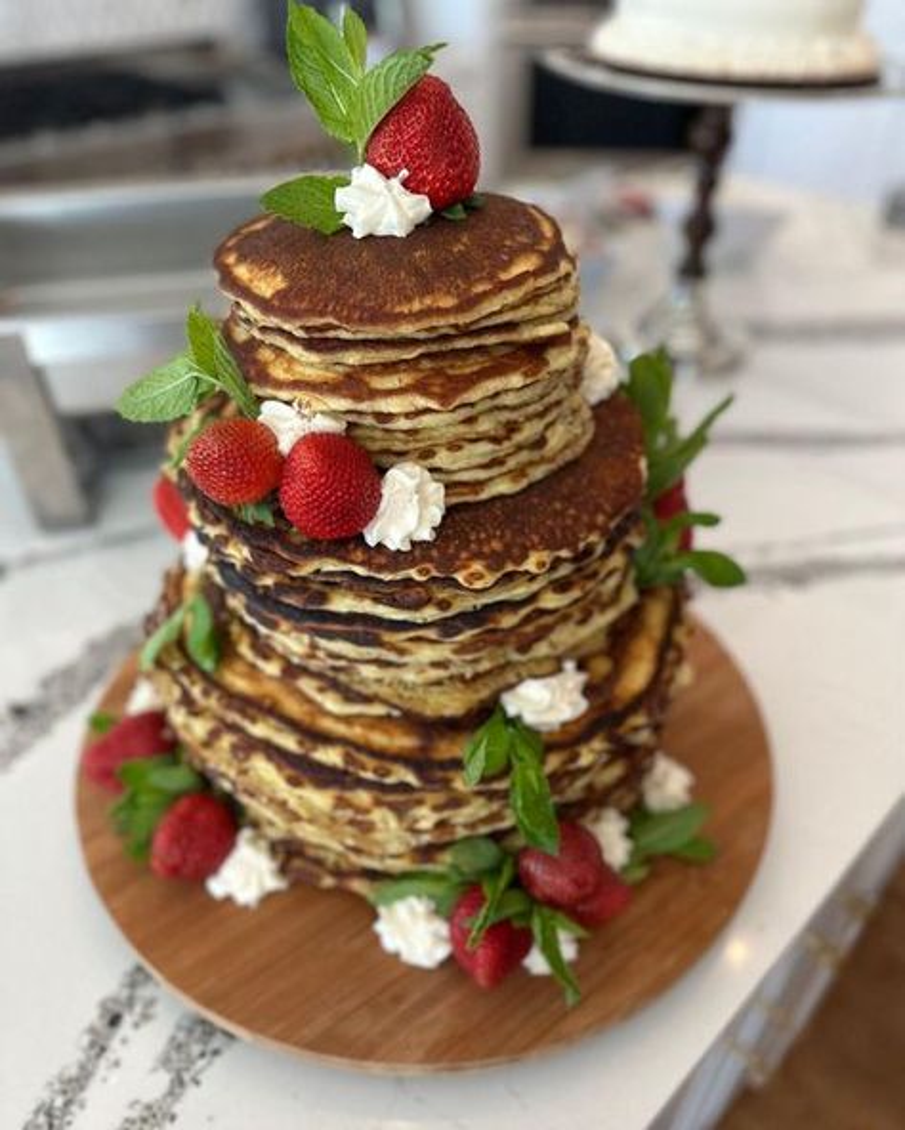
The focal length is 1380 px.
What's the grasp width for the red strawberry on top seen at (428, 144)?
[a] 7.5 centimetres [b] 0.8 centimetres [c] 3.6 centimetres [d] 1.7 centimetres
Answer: [c]
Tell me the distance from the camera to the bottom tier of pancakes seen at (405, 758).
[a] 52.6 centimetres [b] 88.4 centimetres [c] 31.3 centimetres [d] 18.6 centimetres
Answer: [a]
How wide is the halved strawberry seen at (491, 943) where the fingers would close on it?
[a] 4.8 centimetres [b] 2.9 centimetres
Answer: [b]
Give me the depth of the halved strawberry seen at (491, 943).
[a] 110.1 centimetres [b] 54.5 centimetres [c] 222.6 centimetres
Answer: [b]
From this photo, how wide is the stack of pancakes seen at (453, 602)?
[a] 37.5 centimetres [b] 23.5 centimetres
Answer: [b]
